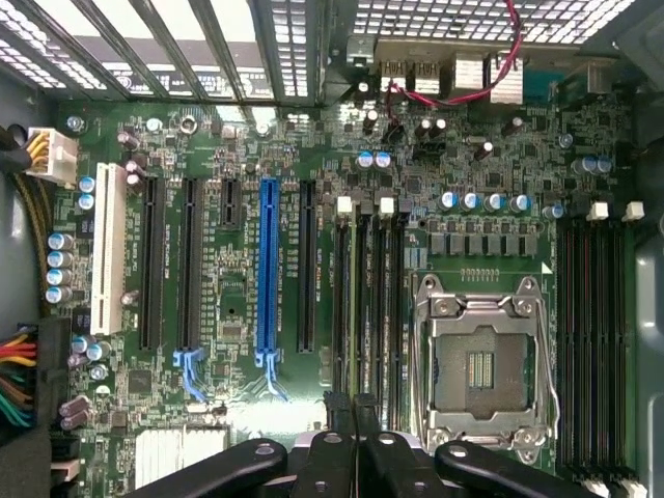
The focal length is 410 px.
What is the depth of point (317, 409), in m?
0.22
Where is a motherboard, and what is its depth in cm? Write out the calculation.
Position in the image: (264, 265)
Edge pixels: (50, 300), (628, 293)
Apparent size = √((628 - 50)² + (300 - 293)²) = 578 px
True size ≈ 31.1 cm
Distance from the camera = focal length · true size / apparent size = 410 · 31.1 / 578 = 22.1 cm
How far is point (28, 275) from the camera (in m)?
0.21
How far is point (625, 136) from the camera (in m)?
0.23
